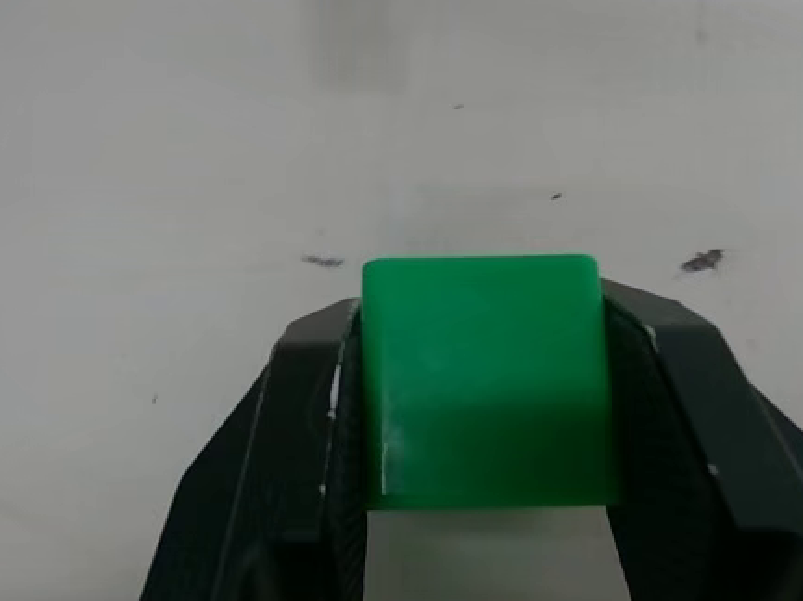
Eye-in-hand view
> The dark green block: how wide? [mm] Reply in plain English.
26 mm, roughly.
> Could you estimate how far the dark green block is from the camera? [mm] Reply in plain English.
The camera is 80 mm from the dark green block.
